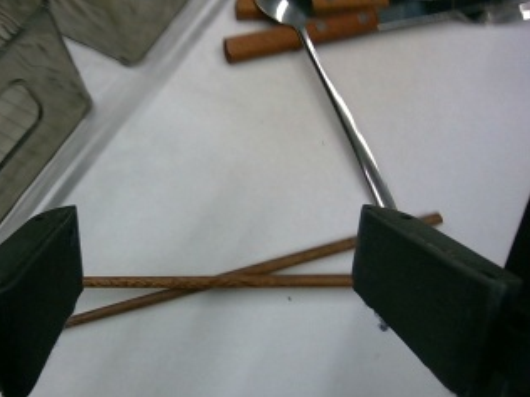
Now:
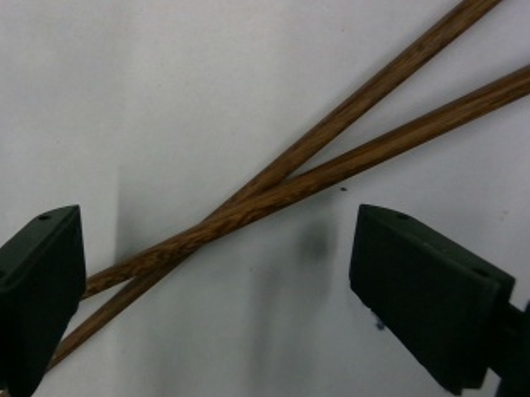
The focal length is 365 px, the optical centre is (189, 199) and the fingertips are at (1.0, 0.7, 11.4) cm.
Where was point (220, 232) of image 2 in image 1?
[212, 284]
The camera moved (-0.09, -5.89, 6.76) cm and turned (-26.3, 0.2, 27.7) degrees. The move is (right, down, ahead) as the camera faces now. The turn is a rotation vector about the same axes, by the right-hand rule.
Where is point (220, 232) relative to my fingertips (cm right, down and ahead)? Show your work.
In image 1: (212, 284)
Lens distortion: small
With the camera's turn undone = (212, 284) rotated by (26.3, -0.2, -27.7) degrees = (207, 99)
Parallax in y = 99 − 232 = -133 px
Pixels from centre = 99 − 199 = -100 px
Depth = (focal length × move down − pixels from centre × move ahead) / parallax = (365 × (-5.89) − (-100) × 6.76) / (-133) = (-2149.85 − (-676)) / (-133) = -1473.85 / (-133) = 11.1 cm
Right of the camera = (x − centre x) × depth / focal length = (220 − 189) × 11.1 / 365 = 0.9 cm
Down from the camera = (y − centre y) × depth / focal length = (232 − 199) × 11.1 / 365 = 1.0 cm
Offset = (right, down, depth) − fingertips = (0.9, 1.0, 11.1) − (1.0, 0.7, 11.4) = (-0.1, 0.3, -0.3) cm
Would the fingertips close on that exact spot? yes
